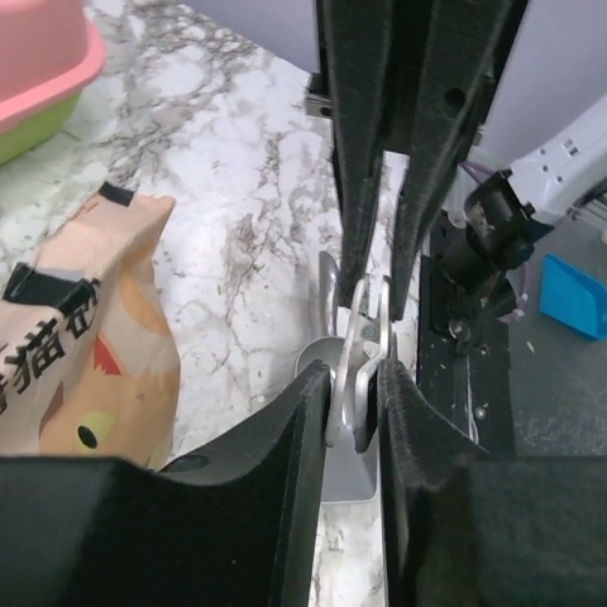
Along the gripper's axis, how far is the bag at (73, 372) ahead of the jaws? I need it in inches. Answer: 1.9 in
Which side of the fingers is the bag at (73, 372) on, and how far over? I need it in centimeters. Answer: Left 13.8 cm
